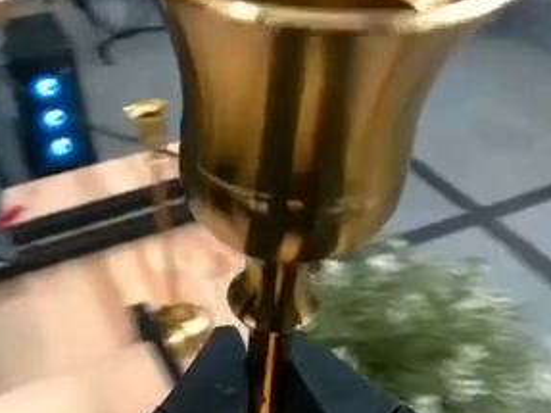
What distance separates the cup located at (321,56) from the spot at pixel (480,189) (cm)? A rough figure will do. Use a full sentence. The Euclidean distance from the cup located at (321,56) to the spot at pixel (480,189) measures 226 centimetres.
Tell me the distance from the camera to the cup located at (321,56). (Unit: cm) A rough figure will do. Use a full sentence. Looking through the camera, the cup located at (321,56) is about 7 centimetres away.
Given the spot at pixel (465,408) and the spot at pixel (277,52), return the one farther from the camera. Use a full sentence. Of the spot at pixel (465,408) and the spot at pixel (277,52), the more remote from the camera is the spot at pixel (465,408).
Which one is farther, camera-wise: the spot at pixel (480,189) or the spot at pixel (319,189)? Use a full sentence. Seen from the camera, of the spot at pixel (480,189) and the spot at pixel (319,189) the further one is the spot at pixel (480,189).
please estimate depth for the spot at pixel (290,358)
(Unit: cm) A rough figure will do. Use a full sentence. Measured from the camera, the spot at pixel (290,358) is 9 centimetres away.
